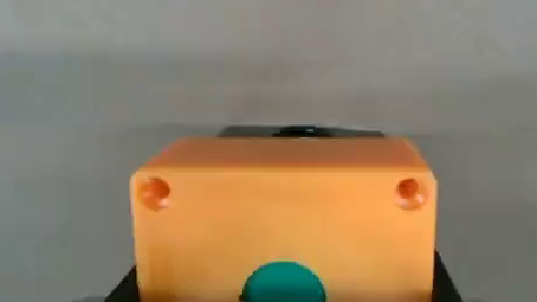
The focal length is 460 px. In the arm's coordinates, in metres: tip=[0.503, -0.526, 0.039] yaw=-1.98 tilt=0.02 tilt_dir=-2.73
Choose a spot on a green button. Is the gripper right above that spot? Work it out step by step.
Green button: pixel (284, 297)
Where the gripper would land: (295, 259)
Error right in the picture ≈ -0.001 m
Error up in the picture ≈ 0.008 m (as if seen from straight overhead; perspective puts the point's pixel below the landing spot)
Picture right, in the arm's axes = (cos(yaw), sin(yaw)) = (cos(-1.98), sin(-1.98)) = (-0.398, -0.917)
Picture up, in the arm's axes = (-sin(yaw), cos(yaw)) = (0.917, -0.398)
Move = error right * picture right + error up * picture up = -0.001 * (-0.398, -0.917) + 0.008 * (0.917, -0.398) = (0.008, -0.002) m
Goal = tip + move = (0.503, -0.526) + (0.008, -0.002) = (0.511, -0.528) m
Length of the move = sqrt(0.008^2 + (-0.002)^2) = 0.008 m
Lined up (within 0.02 m)? 0.008 < 0.02, so yes
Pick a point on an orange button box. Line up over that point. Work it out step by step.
Orange button box: pixel (284, 235)
Where the gripper would land: (295, 259)
Error right in the picture ≈ -0.001 m
Error up in the picture ≈ 0.025 m
Picture right, in the arm's axes = (cos(yaw), sin(yaw)) = (cos(-1.98), sin(-1.98)) = (-0.398, -0.917)
Picture up, in the arm's axes = (-sin(yaw), cos(yaw)) = (0.917, -0.398)
Move = error right * picture right + error up * picture up = -0.001 * (-0.398, -0.917) + 0.025 * (0.917, -0.398) = (0.023, -0.009) m
Goal = tip + move = (0.503, -0.526) + (0.023, -0.009) = (0.526, -0.535) m
Length of the move = sqrt(0.023^2 + (-0.009)^2) = 0.025 m
Lined up already (within 0.02 m)? 0.025 >= 0.02, so no
